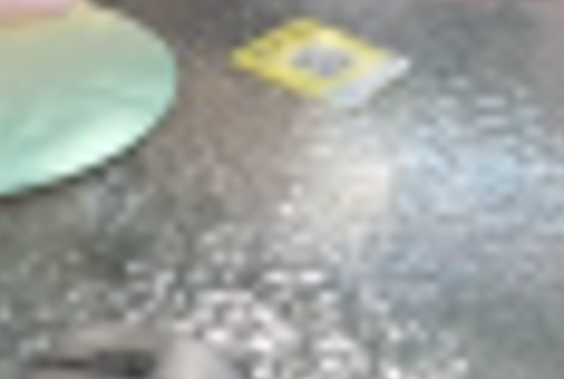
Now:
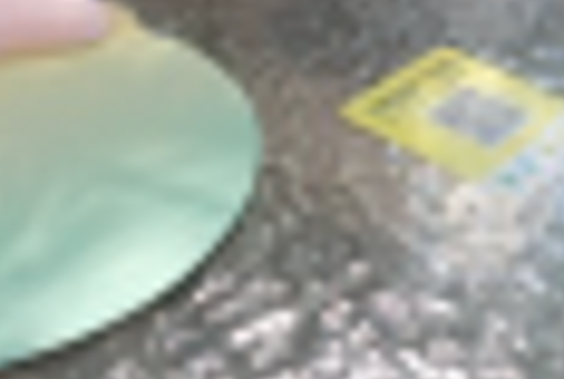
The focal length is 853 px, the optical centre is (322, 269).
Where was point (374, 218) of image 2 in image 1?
[251, 119]
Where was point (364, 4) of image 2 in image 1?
out of view
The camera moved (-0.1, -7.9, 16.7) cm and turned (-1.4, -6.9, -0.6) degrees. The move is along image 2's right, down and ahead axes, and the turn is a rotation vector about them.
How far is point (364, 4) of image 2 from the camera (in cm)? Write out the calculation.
In image 1: out of view, so can't triangulate
Estimated depth ≈ 42.8 cm
